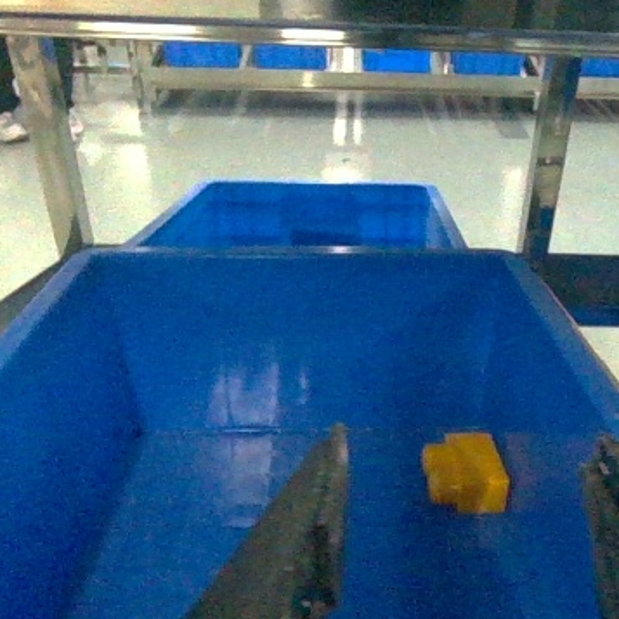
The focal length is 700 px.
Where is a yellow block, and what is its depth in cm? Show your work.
Location: (469, 472)
Edge pixels: (425, 473), (507, 473)
Span in pixels = 507 - 425 = 82 px
True span ≈ 6.6 cm
Depth = focal length · true span / span in pixels = 700 · 6.6 / 82 = 56.3 cm
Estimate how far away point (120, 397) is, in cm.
57.0
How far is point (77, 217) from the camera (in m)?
0.96
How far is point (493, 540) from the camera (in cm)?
50.8
